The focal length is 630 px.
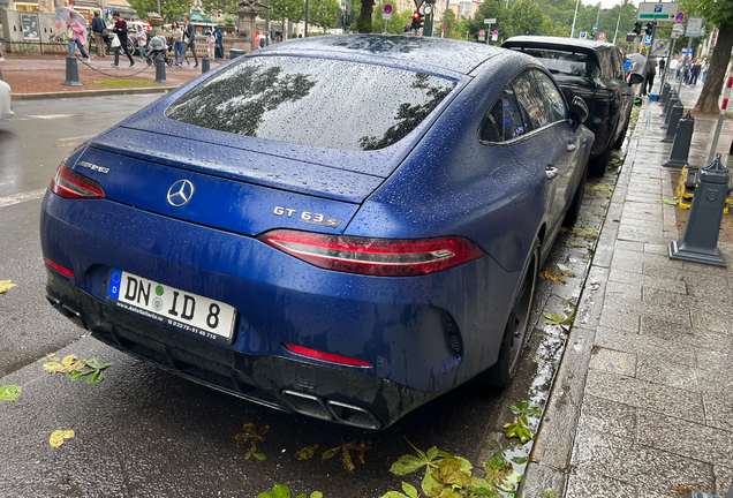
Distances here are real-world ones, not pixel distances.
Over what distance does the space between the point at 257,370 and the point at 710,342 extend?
307 centimetres

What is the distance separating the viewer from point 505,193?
271cm

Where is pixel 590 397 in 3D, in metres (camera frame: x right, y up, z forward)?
(1.15, -0.76, 3.23)

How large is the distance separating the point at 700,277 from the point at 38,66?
21.6 m

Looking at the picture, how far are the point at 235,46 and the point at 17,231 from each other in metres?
36.7

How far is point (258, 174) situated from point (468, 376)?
1147 mm

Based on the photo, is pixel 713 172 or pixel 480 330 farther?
pixel 713 172

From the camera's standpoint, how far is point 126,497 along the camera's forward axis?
233 centimetres

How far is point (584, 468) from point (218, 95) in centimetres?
235

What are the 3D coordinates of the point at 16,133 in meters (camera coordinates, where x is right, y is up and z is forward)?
(-5.50, 1.82, 9.89)

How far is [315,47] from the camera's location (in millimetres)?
3254

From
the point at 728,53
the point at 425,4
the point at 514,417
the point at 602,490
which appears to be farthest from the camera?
the point at 425,4

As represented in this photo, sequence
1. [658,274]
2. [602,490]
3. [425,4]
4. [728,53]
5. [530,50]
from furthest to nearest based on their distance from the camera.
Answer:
[425,4]
[728,53]
[530,50]
[658,274]
[602,490]

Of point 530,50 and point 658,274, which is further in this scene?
point 530,50

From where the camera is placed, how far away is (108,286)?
2402 millimetres

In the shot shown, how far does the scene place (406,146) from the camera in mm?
2422

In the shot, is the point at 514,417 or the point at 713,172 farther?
the point at 713,172

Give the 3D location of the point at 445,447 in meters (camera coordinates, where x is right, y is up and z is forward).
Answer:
(0.35, -0.88, 2.78)

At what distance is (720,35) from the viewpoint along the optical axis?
58.7ft

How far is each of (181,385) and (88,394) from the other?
42 cm

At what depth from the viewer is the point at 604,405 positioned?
3158mm

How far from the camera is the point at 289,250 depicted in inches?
82.0

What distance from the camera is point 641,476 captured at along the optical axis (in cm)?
262
